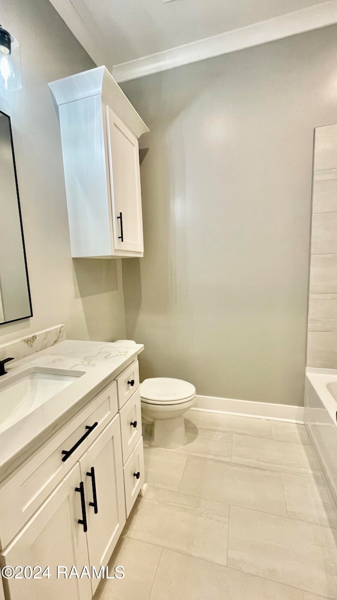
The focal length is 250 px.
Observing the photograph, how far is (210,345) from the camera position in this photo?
2.07m

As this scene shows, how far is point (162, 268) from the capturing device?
209 centimetres

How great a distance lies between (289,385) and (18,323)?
1.88 meters

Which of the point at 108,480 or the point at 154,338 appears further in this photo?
the point at 154,338

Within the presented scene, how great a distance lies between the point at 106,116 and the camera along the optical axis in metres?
1.35

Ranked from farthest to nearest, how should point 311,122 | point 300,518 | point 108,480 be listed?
point 311,122
point 300,518
point 108,480

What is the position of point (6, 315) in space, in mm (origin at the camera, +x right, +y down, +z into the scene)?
(-701, 67, 1096)

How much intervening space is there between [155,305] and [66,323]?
849 millimetres

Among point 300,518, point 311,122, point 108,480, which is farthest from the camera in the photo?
point 311,122

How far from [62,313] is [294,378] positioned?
1712 millimetres

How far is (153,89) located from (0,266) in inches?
70.5

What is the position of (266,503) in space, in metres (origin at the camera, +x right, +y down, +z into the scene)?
(0.52, 1.07, 1.34)

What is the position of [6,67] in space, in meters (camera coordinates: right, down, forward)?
(-0.62, -0.89, 0.97)

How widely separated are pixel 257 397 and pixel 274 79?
2279mm

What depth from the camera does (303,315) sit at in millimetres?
1852

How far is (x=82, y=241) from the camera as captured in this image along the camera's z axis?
4.83 ft

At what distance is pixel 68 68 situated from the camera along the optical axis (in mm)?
1484

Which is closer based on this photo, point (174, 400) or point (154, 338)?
point (174, 400)

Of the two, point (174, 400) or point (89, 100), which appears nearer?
point (89, 100)

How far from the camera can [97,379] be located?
35.8 inches

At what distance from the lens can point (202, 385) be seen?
84.6 inches

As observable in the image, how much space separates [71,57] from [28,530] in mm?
2194

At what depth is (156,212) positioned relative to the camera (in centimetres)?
204
